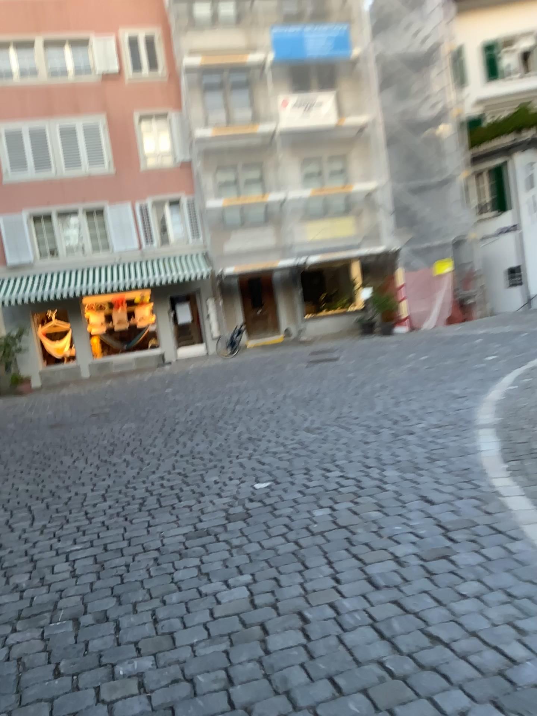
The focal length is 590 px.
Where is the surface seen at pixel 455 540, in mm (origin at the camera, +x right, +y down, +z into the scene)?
(990, 995, 3119)

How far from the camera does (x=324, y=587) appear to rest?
9.12 ft

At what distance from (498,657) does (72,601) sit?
6.53 ft

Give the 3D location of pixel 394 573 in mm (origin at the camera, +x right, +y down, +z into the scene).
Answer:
(606, 1064, 2832)

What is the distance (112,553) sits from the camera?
11.5ft

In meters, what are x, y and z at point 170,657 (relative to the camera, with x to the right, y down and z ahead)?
(-0.39, 1.23, 2.38)

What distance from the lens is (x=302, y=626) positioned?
247 cm

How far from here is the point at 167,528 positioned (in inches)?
150

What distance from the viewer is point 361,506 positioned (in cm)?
378

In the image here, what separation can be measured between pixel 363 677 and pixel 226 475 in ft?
9.22

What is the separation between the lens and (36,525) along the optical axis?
4160 mm

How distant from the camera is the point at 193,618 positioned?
2.66 m

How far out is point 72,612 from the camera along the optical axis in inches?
112

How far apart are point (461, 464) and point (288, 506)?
1.38 meters

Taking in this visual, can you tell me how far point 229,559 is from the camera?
10.6 feet
